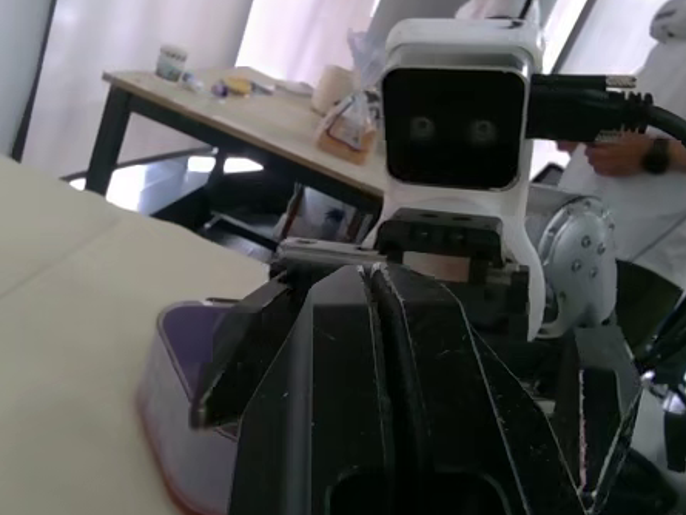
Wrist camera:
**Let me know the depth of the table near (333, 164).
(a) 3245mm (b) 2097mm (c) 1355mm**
(c)

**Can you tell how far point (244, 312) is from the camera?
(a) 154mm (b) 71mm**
(a)

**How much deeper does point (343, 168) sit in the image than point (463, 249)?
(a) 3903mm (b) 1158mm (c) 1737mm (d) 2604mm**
(b)

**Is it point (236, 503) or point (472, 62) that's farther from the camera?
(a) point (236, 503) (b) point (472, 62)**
(b)

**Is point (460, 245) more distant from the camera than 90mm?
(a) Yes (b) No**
(a)

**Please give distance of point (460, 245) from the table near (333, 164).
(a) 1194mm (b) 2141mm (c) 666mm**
(a)

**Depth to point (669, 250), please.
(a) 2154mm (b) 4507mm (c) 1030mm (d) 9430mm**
(c)

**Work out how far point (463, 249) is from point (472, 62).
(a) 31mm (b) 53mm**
(b)

